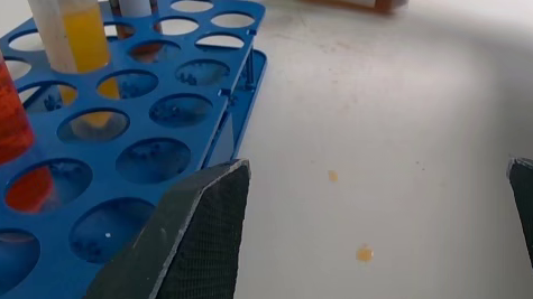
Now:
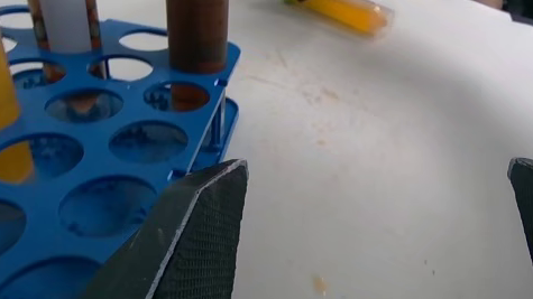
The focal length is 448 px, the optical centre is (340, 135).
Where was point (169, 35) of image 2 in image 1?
[209, 1]
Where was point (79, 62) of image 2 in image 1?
[143, 22]
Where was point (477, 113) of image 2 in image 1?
[473, 56]
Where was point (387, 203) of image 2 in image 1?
[389, 123]
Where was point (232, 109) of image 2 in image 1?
[262, 58]
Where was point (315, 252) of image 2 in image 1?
[330, 157]
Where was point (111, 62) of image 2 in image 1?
[164, 23]
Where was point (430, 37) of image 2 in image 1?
out of view
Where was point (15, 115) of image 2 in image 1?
[106, 60]
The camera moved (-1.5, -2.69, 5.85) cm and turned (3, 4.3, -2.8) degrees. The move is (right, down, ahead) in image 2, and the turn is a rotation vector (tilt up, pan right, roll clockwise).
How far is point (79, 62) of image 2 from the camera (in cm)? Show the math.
Same point in image 1: (143, 22)
Lens distortion: small
Without the rotation = (143, 22) rotated by (-3, -4.3, 2.8) degrees = (110, 33)
Disparity in x = 110 - 79 = 31 px
Pixels from centre = 110 - 340 = -230 px
Depth = (focal length * move right - pixels from centre * move ahead) / disparity = (448 * (-1.5) - (-230) * 5.85) / 31 = (-672 - (-1345.5)) / 31 = 673.5 / 31 = 21.7 cm
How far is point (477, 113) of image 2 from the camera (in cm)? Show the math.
Same point in image 1: (473, 56)
Lens distortion: small
Without the rotation = (473, 56) rotated by (-3, -4.3, 2.8) degrees = (439, 87)
Disparity in x = 439 - 477 = -38 px
Pixels from centre = 439 - 340 = 99 px
Depth = (focal length * move right - pixels from centre * move ahead) / disparity = (448 * (-1.5) - 99 * 5.85) / (-38) = (-672 - 579.15) / (-38) = -1251.15 / (-38) = 32.9 cm
